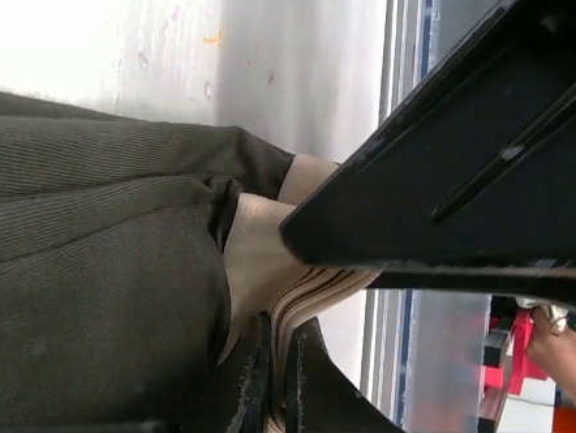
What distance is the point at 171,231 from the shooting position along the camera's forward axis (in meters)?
0.12

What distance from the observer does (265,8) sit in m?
0.17

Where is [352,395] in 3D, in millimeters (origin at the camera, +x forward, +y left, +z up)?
(86, -11, -31)

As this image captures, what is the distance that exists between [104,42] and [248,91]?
5.6 centimetres

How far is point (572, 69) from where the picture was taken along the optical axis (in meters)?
0.11

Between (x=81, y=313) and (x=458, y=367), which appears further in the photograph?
(x=458, y=367)

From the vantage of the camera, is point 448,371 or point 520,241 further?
point 448,371

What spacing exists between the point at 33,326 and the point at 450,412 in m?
0.54

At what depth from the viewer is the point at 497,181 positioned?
0.11 metres

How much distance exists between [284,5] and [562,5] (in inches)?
3.98

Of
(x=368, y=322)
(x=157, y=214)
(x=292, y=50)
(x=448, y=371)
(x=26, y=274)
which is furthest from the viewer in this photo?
(x=448, y=371)

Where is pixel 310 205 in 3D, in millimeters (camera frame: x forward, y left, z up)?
(120, -5, 3)

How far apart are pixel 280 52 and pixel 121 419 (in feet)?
0.44

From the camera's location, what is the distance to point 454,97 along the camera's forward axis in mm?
114

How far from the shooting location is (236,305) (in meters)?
0.14

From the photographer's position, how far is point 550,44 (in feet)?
0.36

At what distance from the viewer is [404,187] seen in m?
0.12

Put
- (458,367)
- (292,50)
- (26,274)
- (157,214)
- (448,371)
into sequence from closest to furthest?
(26,274), (157,214), (292,50), (448,371), (458,367)

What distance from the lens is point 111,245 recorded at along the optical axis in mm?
105

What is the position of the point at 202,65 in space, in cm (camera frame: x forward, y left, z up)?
(14.1, 2.3, 4.1)

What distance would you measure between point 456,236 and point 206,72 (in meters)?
0.08

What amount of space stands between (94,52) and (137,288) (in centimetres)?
5.0
